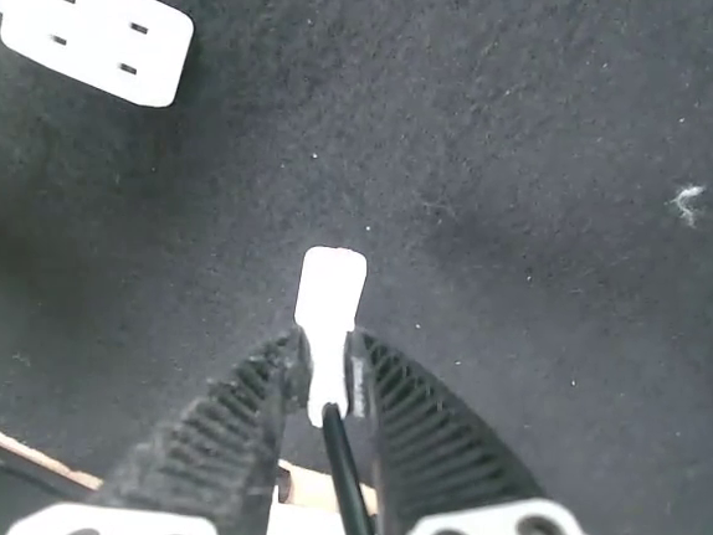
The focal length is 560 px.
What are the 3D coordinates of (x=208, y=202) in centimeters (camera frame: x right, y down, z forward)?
(-5.2, -2.3, 19.8)

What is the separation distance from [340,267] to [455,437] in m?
0.06

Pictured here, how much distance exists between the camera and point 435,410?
103mm

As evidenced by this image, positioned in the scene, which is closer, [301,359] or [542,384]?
[301,359]

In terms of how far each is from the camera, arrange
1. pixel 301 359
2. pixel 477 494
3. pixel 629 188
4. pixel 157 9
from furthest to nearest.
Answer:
pixel 629 188
pixel 157 9
pixel 301 359
pixel 477 494

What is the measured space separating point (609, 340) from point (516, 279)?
44 millimetres

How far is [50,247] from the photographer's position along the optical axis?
20.3 cm

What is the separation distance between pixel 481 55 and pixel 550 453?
15.5 cm

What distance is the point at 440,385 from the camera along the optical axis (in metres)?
0.11

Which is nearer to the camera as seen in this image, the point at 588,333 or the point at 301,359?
the point at 301,359

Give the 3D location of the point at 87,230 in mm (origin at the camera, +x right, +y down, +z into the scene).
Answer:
(-95, -13, 201)

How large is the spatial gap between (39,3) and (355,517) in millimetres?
168

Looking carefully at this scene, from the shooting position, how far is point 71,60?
0.569 feet

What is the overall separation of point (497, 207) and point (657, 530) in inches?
6.26

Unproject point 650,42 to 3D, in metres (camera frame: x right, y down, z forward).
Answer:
(0.094, -0.072, 0.182)

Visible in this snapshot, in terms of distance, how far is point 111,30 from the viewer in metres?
0.17

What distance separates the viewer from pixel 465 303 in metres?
0.21

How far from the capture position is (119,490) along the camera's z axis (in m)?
0.08

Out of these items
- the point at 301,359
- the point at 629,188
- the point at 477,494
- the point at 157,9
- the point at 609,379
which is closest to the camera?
the point at 477,494

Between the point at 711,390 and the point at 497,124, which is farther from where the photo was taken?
the point at 711,390

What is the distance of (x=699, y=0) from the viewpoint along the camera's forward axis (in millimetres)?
178

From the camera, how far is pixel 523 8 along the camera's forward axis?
179mm

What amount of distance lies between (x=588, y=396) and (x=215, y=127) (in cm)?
17.1
